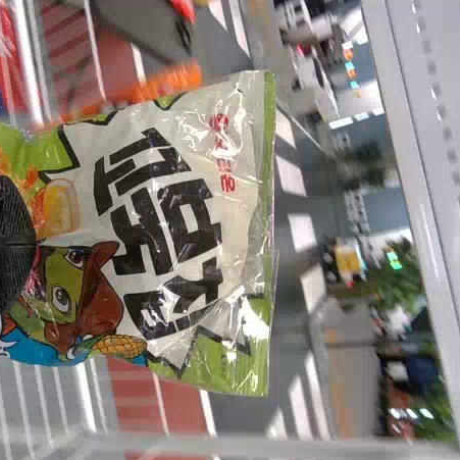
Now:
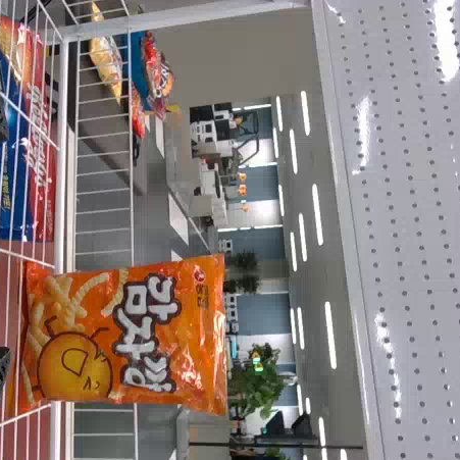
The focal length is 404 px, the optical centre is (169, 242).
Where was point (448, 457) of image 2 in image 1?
out of view
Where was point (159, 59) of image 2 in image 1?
out of view
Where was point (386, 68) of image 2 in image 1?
out of view
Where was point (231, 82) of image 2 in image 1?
out of view
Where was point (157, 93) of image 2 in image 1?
out of view
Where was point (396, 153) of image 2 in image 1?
out of view
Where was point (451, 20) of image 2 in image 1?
out of view
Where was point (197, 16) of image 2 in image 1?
out of view
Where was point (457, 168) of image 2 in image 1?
out of view
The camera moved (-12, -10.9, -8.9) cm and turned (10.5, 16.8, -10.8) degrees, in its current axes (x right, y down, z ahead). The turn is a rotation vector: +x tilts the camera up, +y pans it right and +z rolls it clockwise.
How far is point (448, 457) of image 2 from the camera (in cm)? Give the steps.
Same point in image 1: out of view, so can't triangulate
Depth by eye ≈ 36.7 cm
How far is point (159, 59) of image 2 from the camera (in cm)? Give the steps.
Same point in image 1: out of view, so can't triangulate
Depth by eye ≈ 156.5 cm
